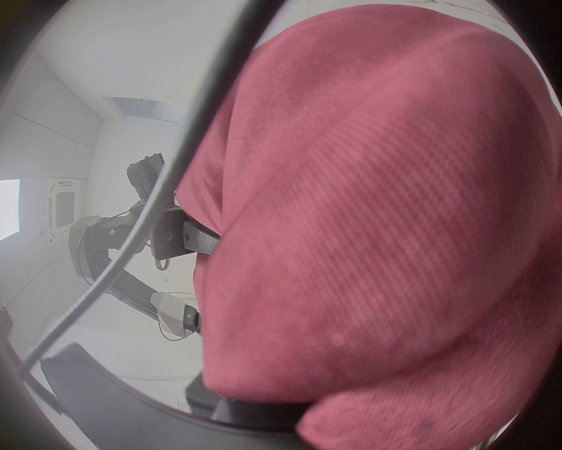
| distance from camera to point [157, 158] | 161 mm |
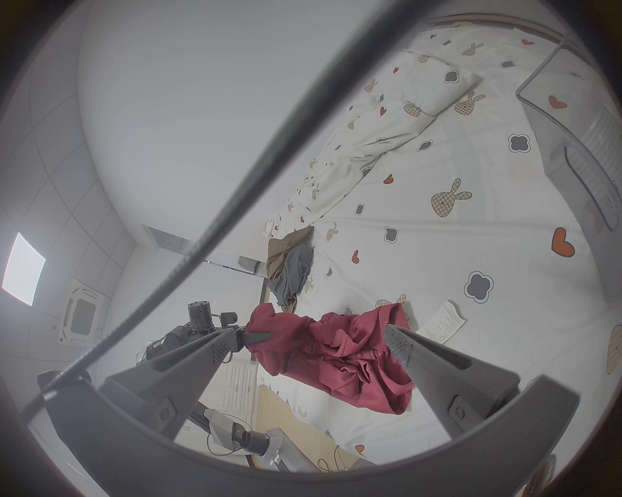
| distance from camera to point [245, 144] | 1003 mm |
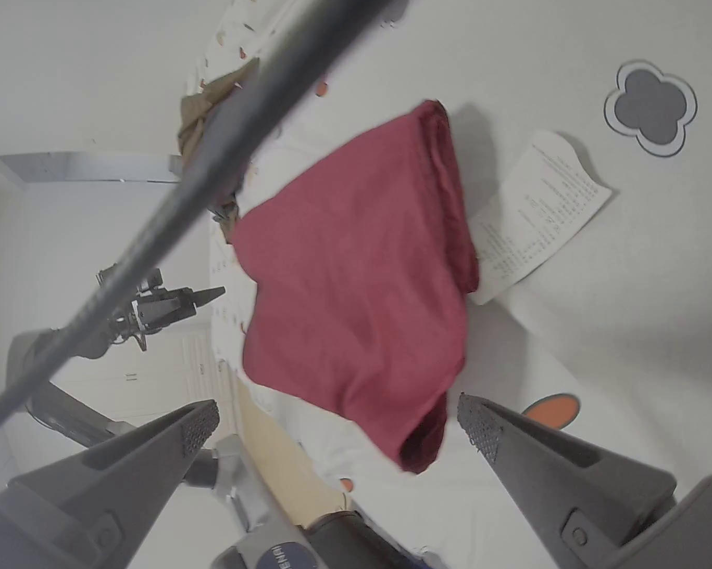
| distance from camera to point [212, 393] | 2428 mm |
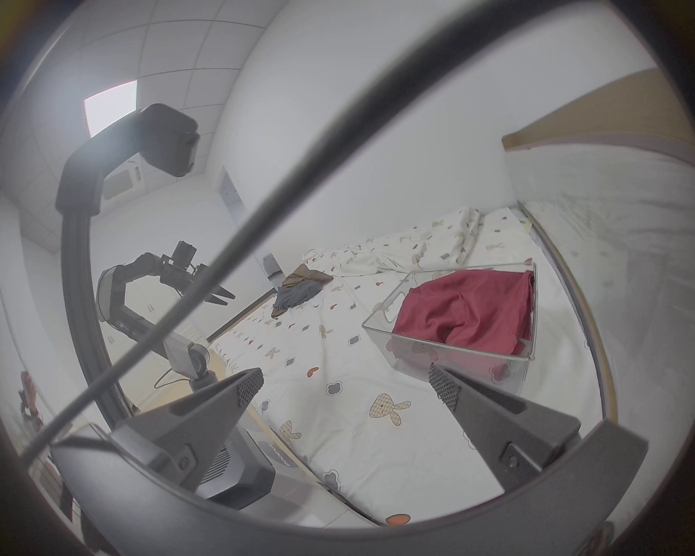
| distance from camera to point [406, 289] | 481 mm |
